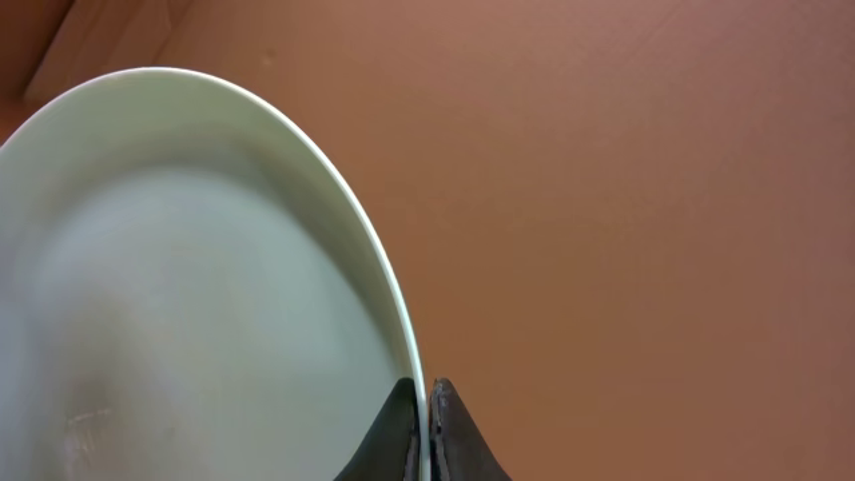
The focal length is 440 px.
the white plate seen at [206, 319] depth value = 0.122 meters
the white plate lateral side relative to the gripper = left
